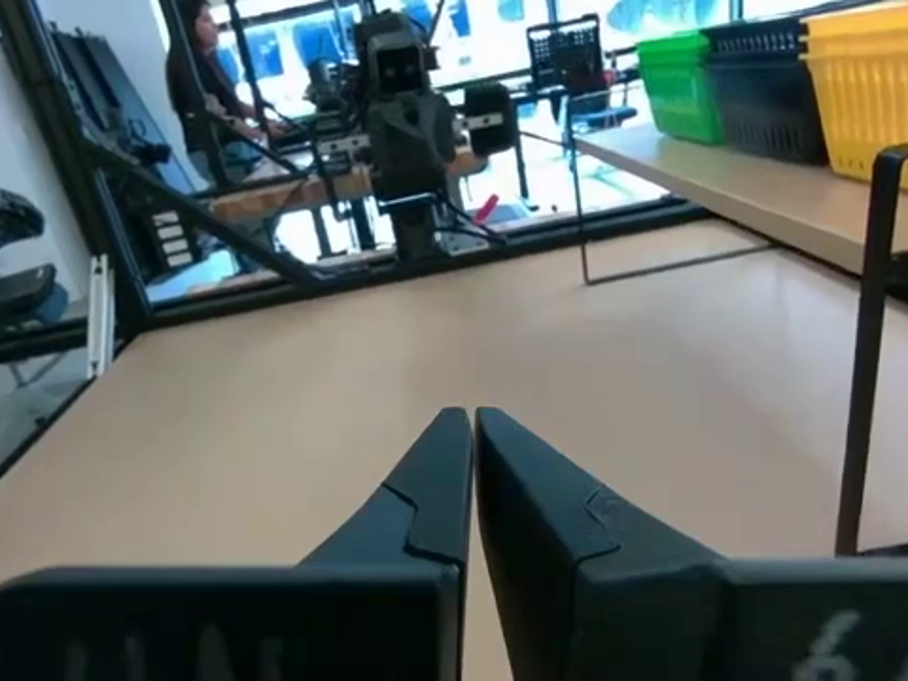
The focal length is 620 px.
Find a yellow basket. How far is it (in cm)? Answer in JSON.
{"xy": [888, 44], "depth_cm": 25.2}
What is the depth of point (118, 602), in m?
0.034
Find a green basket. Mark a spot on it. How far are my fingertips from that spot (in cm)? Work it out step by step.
Where the fingertips would meet: pixel (486, 448), depth: about 10.9 cm
Green basket: pixel (668, 55), depth: about 43.1 cm
Forward = object depth - fingertip depth = 43.1 - 10.9 = 32.2 cm
Right of the fingertips: about 16.0 cm
Down from the fingertips: about -22.1 cm
Total distance = sqrt(forward^2 + right^2 + down^2) = sqrt(32.2^2 + 16.0^2 + (-22.1)^2) = 42.2 cm
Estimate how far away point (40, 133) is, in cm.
66.2
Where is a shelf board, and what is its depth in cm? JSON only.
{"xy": [795, 201], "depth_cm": 28.0}
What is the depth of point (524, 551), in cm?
7.6
